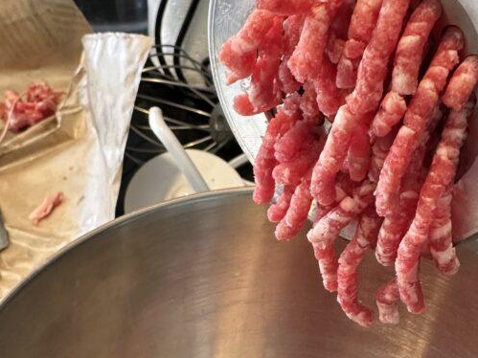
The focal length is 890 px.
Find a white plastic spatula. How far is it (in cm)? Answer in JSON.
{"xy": [176, 151], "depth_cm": 44.0}
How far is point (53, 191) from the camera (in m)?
0.55
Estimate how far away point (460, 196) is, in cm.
25.9
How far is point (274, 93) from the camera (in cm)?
26.7
